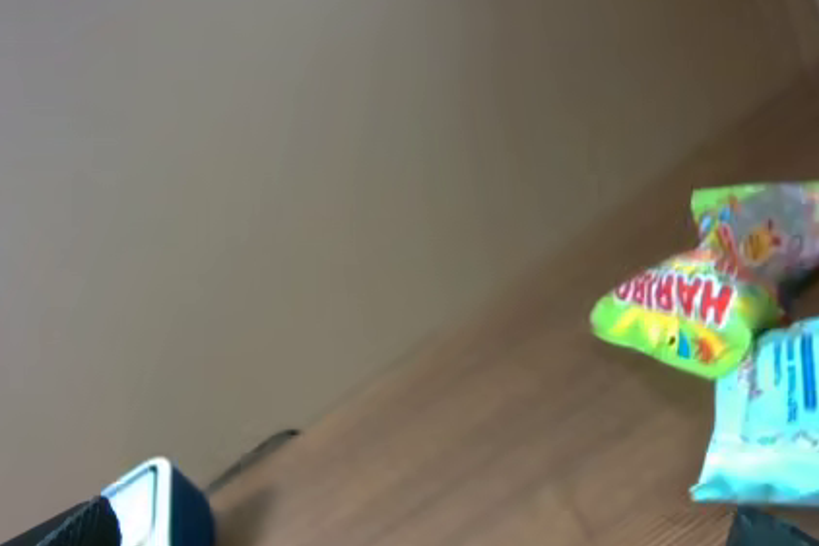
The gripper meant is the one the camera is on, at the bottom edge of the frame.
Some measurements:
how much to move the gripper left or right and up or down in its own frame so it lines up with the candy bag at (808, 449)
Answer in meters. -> 0.157 m right and 0.089 m down
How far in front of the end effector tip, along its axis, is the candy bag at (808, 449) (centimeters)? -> 13.7 cm
